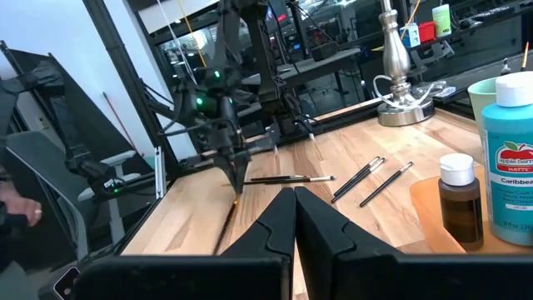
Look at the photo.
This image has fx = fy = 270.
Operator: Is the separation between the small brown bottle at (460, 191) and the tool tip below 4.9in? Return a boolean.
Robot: False
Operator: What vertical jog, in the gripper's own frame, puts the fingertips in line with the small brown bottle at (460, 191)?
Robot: Down 2.7in
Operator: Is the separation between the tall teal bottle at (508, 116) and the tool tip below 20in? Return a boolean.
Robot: True
